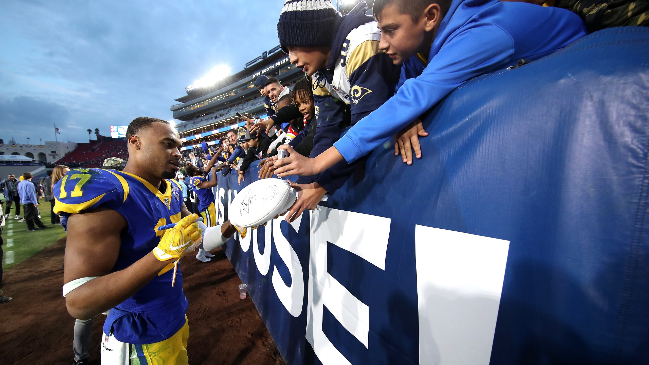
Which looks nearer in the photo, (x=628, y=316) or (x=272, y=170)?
(x=628, y=316)

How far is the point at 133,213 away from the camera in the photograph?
1471mm

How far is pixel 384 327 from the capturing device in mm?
1166

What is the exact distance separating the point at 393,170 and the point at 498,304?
620mm

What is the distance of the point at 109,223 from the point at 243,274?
306 centimetres

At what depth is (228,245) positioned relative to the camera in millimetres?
5219

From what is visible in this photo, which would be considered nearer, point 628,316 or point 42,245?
point 628,316

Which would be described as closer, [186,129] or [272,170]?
[272,170]

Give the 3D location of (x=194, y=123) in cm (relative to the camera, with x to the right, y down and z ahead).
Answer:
(-2763, -1248, 4991)

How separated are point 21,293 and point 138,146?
550 centimetres

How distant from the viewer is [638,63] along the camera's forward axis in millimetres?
491

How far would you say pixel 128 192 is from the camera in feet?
4.83

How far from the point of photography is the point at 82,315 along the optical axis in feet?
3.82

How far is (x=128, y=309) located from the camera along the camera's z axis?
5.00ft

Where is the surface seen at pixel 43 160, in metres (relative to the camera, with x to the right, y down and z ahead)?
(-57.08, -4.40, 47.62)

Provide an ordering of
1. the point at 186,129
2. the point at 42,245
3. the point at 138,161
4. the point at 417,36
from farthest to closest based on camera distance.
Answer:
the point at 186,129 → the point at 42,245 → the point at 138,161 → the point at 417,36

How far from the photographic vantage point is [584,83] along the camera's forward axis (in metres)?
0.56

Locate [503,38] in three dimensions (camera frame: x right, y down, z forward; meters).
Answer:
(0.60, -0.48, 0.78)

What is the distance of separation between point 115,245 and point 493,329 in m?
1.80

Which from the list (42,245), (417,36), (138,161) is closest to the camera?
(417,36)

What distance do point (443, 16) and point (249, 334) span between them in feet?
11.6

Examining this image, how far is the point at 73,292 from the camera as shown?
113 cm

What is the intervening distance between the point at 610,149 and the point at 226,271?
5.41 metres
